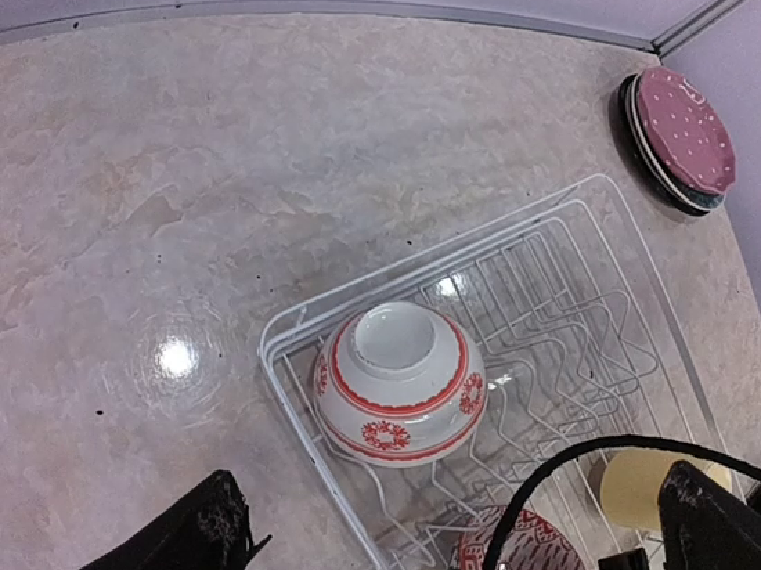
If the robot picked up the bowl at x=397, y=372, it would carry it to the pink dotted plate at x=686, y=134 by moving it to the right in the frame.
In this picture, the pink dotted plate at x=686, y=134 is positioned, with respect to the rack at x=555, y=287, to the right.
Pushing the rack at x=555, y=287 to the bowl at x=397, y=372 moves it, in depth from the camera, closer
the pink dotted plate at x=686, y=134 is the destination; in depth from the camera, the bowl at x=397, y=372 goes farther
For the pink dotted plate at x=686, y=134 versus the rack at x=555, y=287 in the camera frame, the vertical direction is up.
